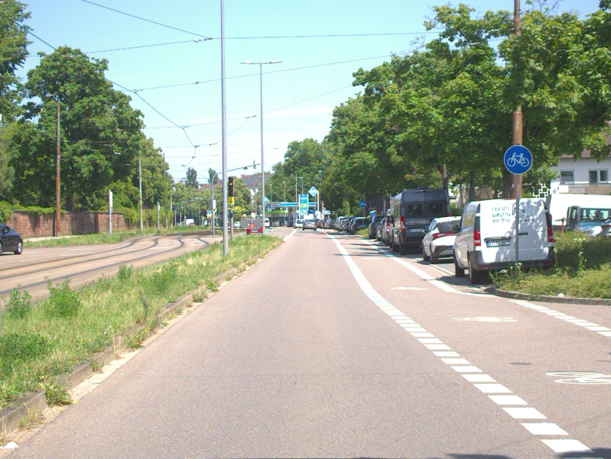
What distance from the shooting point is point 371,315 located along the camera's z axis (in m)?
19.8

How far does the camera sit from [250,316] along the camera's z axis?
19.2 meters

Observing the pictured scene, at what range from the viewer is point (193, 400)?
1080 cm

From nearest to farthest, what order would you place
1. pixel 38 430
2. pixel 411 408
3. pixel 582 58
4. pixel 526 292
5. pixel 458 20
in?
pixel 38 430, pixel 411 408, pixel 526 292, pixel 582 58, pixel 458 20

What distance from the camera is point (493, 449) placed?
876 cm

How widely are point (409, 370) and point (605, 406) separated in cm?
270

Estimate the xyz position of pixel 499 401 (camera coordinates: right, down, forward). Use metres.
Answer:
(1.63, 1.43, 11.00)

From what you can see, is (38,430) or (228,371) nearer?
(38,430)

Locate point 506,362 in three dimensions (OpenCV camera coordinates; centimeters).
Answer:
(212, 139, 1378)

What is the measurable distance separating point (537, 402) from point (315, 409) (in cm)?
192

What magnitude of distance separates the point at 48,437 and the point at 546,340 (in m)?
8.68

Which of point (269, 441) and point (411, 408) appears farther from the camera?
point (411, 408)

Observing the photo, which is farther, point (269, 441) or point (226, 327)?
point (226, 327)

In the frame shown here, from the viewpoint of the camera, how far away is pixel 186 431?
9.25 metres

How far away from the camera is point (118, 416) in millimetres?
9966

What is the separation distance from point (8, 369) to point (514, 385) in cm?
454

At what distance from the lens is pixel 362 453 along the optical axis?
27.9 feet

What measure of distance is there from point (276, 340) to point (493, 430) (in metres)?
6.37

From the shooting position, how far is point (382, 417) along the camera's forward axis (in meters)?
10.1

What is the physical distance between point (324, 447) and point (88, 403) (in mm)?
2595

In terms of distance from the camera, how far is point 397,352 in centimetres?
1463

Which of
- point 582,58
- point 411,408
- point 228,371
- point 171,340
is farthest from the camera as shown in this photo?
point 582,58

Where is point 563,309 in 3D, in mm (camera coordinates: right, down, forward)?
(4218, 1296, 21425)
